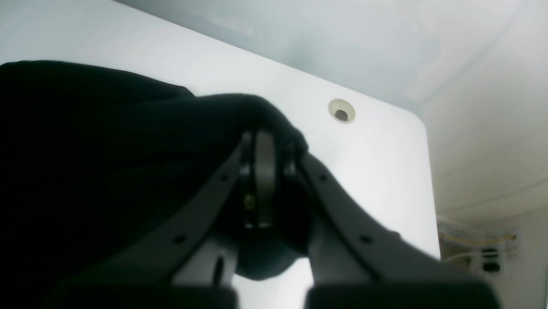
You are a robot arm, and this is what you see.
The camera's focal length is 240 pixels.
The surface at (476, 56) lies at roughly 49.1 cm from the camera.
In the real scene, the surface at (241, 12) and the surface at (308, 56) are separated by 17.5 cm, point to point.
The distance from the surface at (362, 36) to the surface at (192, 213) is 54.9 cm.
The surface at (241, 12) lies at roughly 50.2 cm from the camera.
